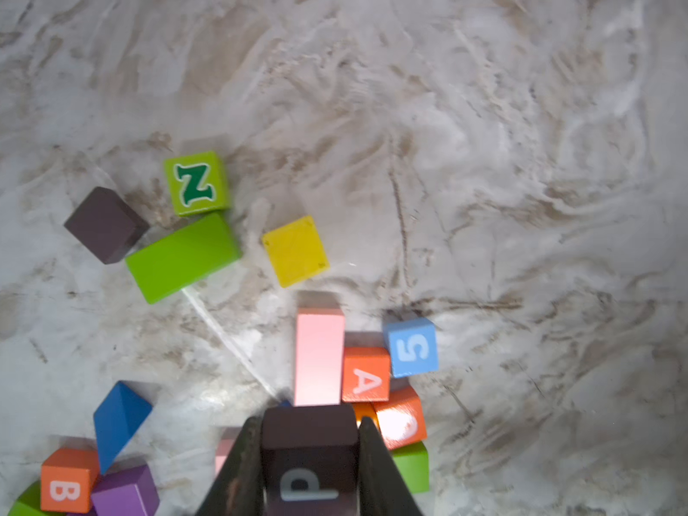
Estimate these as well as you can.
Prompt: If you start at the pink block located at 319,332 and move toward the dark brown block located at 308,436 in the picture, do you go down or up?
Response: Down

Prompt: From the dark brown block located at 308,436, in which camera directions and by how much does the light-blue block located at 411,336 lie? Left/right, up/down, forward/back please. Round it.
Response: 2 inches to the right, then 0 inches up, then 4 inches forward

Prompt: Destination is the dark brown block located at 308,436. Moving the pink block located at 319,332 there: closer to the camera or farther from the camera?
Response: Closer

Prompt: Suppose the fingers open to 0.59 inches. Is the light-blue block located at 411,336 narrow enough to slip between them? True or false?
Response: False

